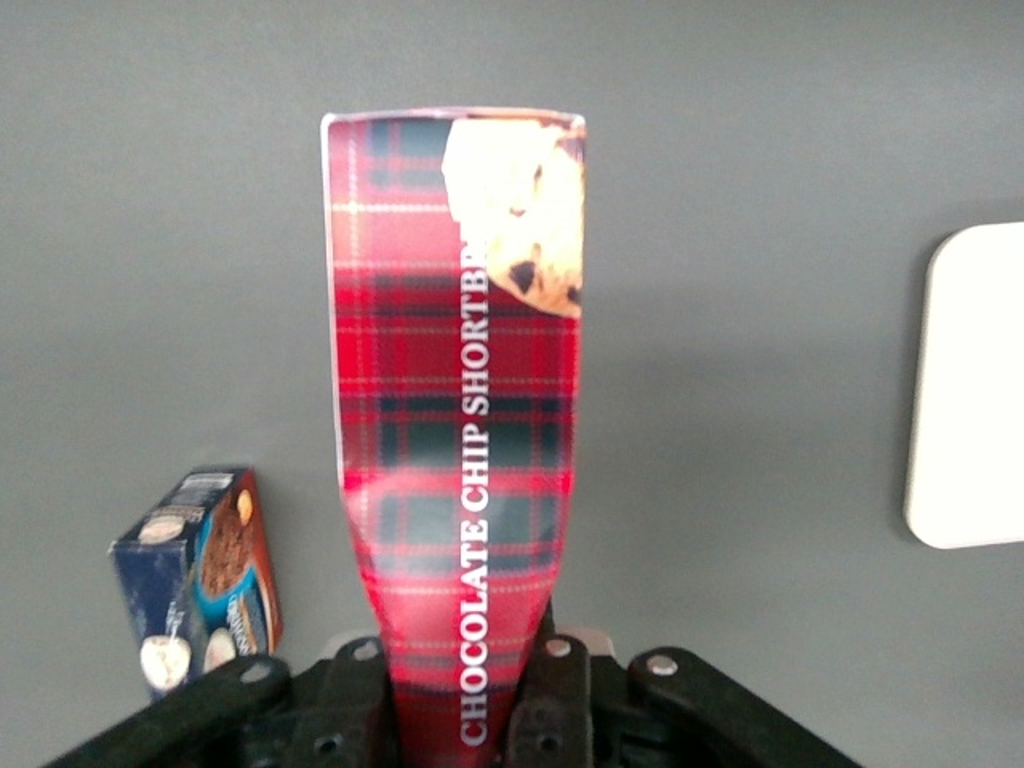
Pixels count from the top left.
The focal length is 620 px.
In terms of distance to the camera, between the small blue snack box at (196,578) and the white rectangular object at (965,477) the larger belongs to the white rectangular object.
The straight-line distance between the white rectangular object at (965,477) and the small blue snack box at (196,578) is 59.7 centimeters.
